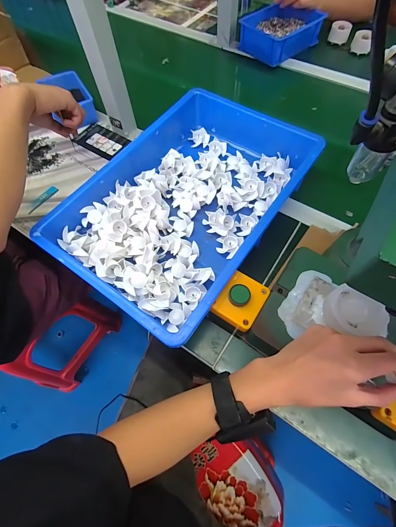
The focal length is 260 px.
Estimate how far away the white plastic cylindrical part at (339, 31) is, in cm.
72.8
